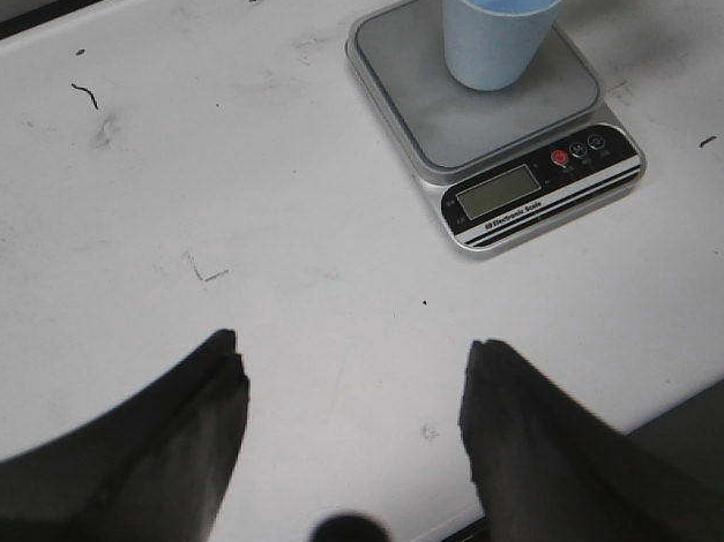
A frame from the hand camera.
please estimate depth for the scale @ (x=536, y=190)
37.9 centimetres

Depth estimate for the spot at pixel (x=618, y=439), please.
8.2 centimetres

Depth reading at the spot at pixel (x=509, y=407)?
10.0 centimetres

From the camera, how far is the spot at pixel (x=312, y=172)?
41.2 centimetres

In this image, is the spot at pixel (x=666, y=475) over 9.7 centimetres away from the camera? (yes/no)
no

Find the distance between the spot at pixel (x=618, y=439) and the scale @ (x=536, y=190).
31.7 centimetres

